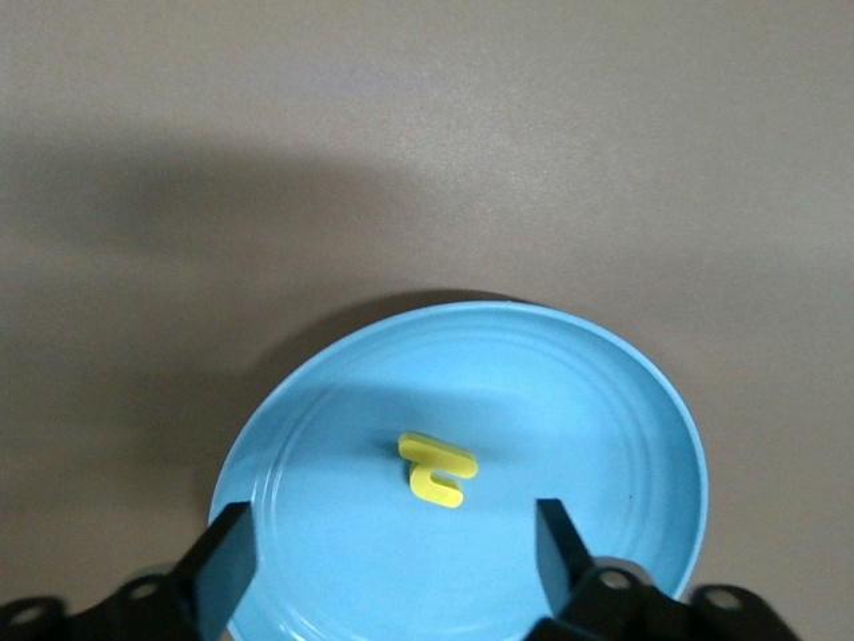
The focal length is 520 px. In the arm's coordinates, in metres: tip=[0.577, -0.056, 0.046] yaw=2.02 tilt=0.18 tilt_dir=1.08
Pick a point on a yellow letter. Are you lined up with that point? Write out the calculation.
Yellow letter: at (435, 468)
Going straight down, the gripper lands at: (389, 444)
Offset right in the image: about 0.018 m
Offset up in the image: about -0.007 m
Image right, in the arm's axes = (cos(yaw), sin(yaw)) = (cos(2.02), sin(2.02)) = (-0.434, 0.901)
Image up, in the arm's axes = (-sin(yaw), cos(yaw)) = (-0.901, -0.434)
Move = offset right * image right + offset up * image up = 0.018 * (-0.434, 0.901) + (-0.007) * (-0.901, -0.434) = (-0.002, 0.019) m
New position = tip + move = (0.577, -0.056) + (-0.002, 0.019) = (0.575, -0.037) m
Length of the move = sqrt((-0.002)^2 + 0.019^2) = 0.019 m
Lined up (within 0.02 m)? 0.019 < 0.02, so yes
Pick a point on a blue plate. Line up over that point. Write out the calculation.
Blue plate: at (587, 402)
Going straight down, the gripper lands at: (389, 444)
Offset right in the image: about 0.081 m
Offset up in the image: about 0.013 m
Image right, in the arm's axes = (cos(yaw), sin(yaw)) = (cos(2.02), sin(2.02)) = (-0.434, 0.901)
Image up, in the arm's axes = (-sin(yaw), cos(yaw)) = (-0.901, -0.434)
Move = offset right * image right + offset up * image up = 0.081 * (-0.434, 0.901) + 0.013 * (-0.901, -0.434) = (-0.047, 0.067) m
New position = tip + move = (0.577, -0.056) + (-0.047, 0.067) = (0.530, 0.011) m
Length of the move = sqrt((-0.047)^2 + 0.067^2) = 0.082 m
Lined up already (within 0.02 m)? 0.082 >= 0.02, so no
